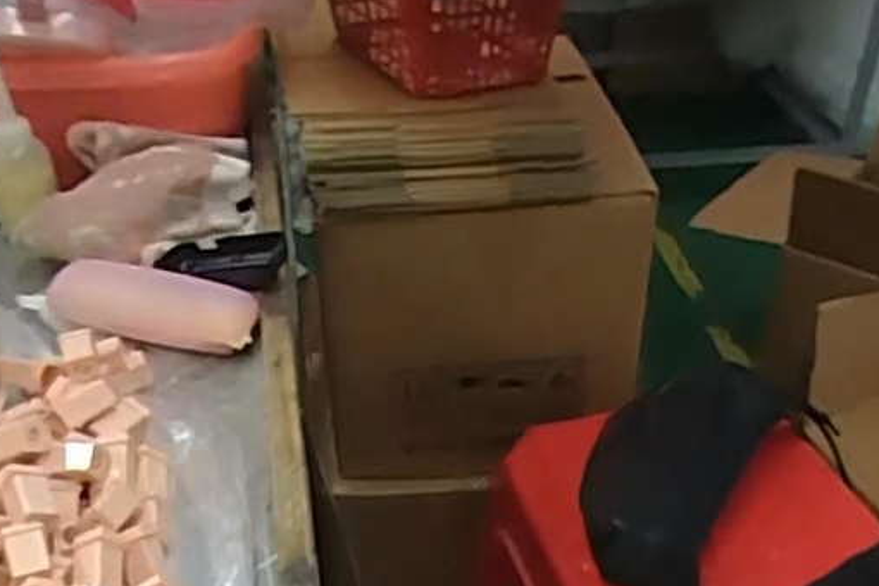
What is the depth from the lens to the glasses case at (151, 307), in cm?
73.7
